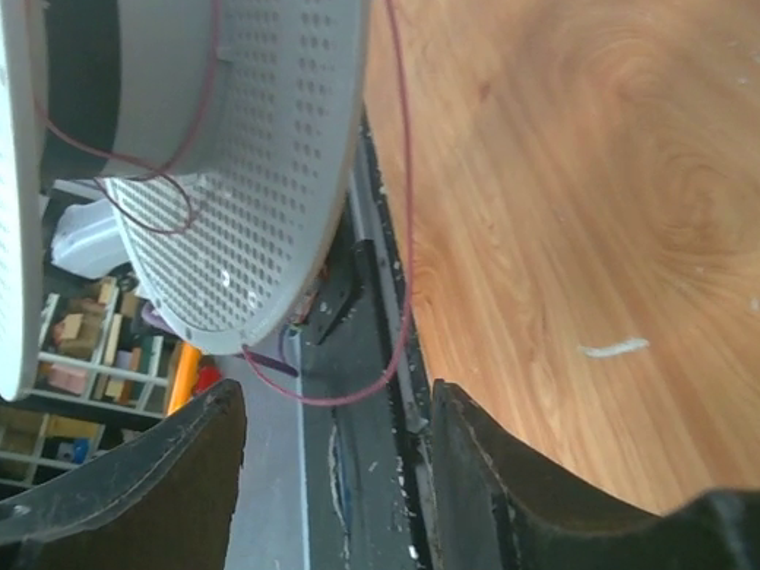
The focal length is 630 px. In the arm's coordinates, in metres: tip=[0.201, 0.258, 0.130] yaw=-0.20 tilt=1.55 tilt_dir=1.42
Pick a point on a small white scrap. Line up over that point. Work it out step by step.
Small white scrap: at (635, 344)
Going straight down, the gripper lands at: (331, 395)
Gap right in the image: about 0.001 m
Gap up in the image: about 0.053 m
Image right, in the arm's axes = (cos(yaw), sin(yaw)) = (cos(-0.20), sin(-0.20)) = (0.980, -0.199)
Image up, in the arm's axes = (-sin(yaw), cos(yaw)) = (0.199, 0.980)
Move = gap right * image right + gap up * image up = 0.001 * (0.980, -0.199) + 0.053 * (0.199, 0.980) = (0.012, 0.052) m
New position = tip + move = (0.201, 0.258) + (0.012, 0.052) = (0.213, 0.310) m
Length of the move = sqrt(0.012^2 + 0.052^2) = 0.053 m
Lined up already (within 0.02 m)? 0.053 >= 0.02, so no
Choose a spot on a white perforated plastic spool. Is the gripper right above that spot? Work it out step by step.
White perforated plastic spool: at (227, 272)
Going straight down, the gripper lands at: (331, 395)
Gap right in the image: about -0.026 m
Gap up in the image: about 0.049 m
Image right, in the arm's axes = (cos(yaw), sin(yaw)) = (cos(-0.20), sin(-0.20)) = (0.980, -0.199)
Image up, in the arm's axes = (-sin(yaw), cos(yaw)) = (0.199, 0.980)
Move = gap right * image right + gap up * image up = -0.026 * (0.980, -0.199) + 0.049 * (0.199, 0.980) = (-0.016, 0.053) m
New position = tip + move = (0.201, 0.258) + (-0.016, 0.053) = (0.185, 0.311) m
Length of the move = sqrt((-0.016)^2 + 0.053^2) = 0.055 m
Lined up (within 0.02 m)? 0.055 >= 0.02, so no
